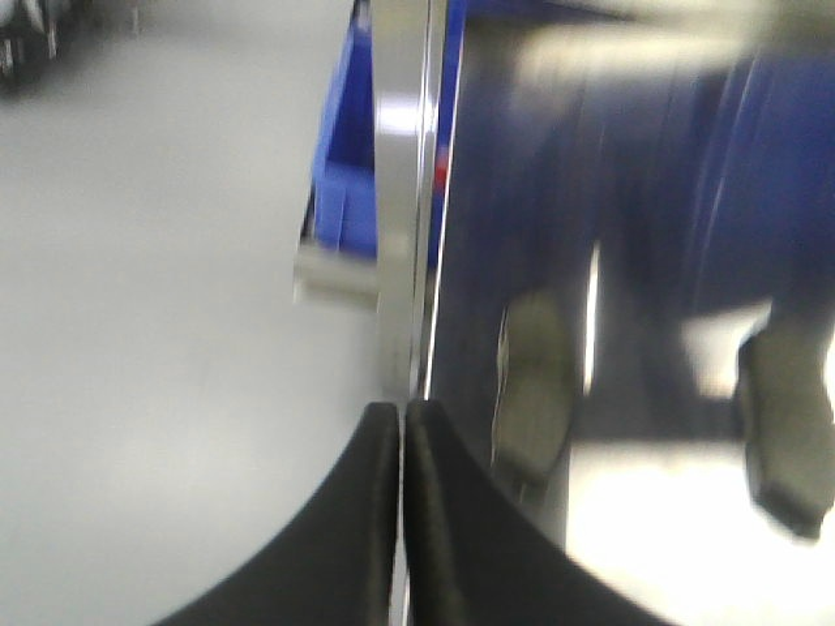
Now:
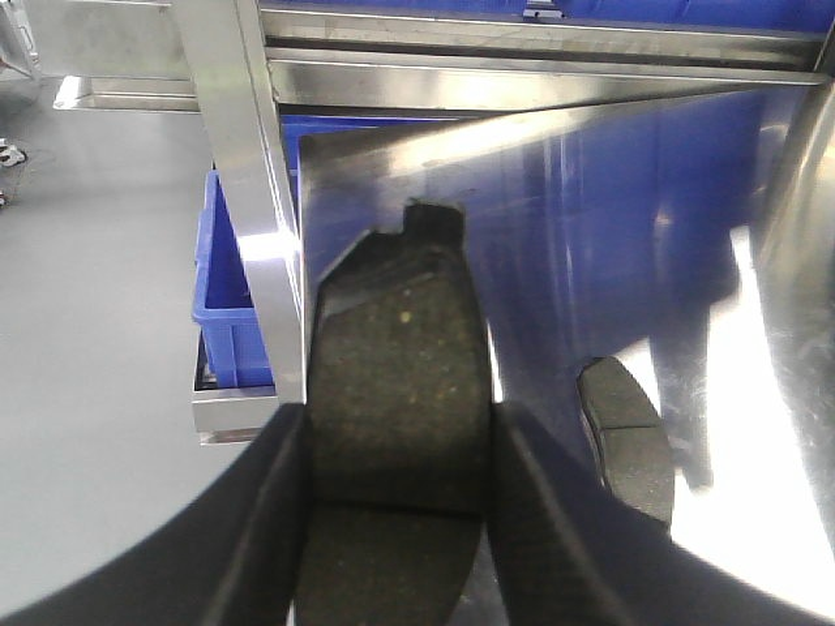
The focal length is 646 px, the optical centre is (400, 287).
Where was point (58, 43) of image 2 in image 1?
out of view
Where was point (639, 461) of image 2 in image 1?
[805, 442]
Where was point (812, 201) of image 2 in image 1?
out of view
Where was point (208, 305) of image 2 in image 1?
[328, 157]
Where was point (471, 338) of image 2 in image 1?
moved
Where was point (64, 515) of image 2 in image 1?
[160, 328]
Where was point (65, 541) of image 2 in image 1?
[158, 352]
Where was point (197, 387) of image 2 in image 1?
[301, 240]
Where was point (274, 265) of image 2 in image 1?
[407, 138]
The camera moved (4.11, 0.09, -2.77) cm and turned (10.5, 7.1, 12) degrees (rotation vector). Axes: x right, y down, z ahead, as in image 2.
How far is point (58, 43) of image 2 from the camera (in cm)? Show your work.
Same point in image 1: out of view, so can't triangulate
Depth: about 54.6 cm
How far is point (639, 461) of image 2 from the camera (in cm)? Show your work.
Same point in image 1: (805, 442)
Lens distortion: small
With the camera's turn undone = (805, 442) rotated by (-10.5, -7.1, -12) degrees = (752, 477)
Parallax in x = 752 - 639 = 113 px
Pixels from centre = 752 - 400 = 352 px
Depth = (focal length * move right - pixels from centre * move ahead) / parallax = (646 * 4.11 - 352 * (-2.77)) / 113 = (2655.06 - (-975.04)) / 113 = 3630.1 / 113 = 32.1 cm
